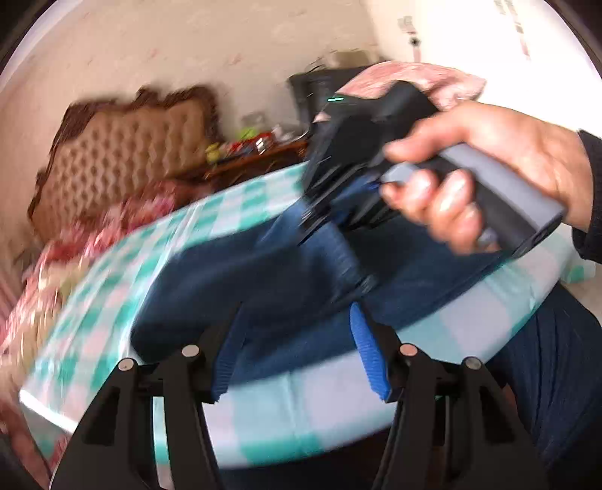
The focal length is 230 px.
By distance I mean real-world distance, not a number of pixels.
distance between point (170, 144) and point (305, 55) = 4 feet.
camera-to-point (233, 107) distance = 4 feet.
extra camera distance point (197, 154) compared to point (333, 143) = 4 feet.
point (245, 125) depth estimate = 5 feet.
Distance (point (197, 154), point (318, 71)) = 3 feet.
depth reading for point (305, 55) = 4 feet.
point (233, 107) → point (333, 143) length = 5 feet.
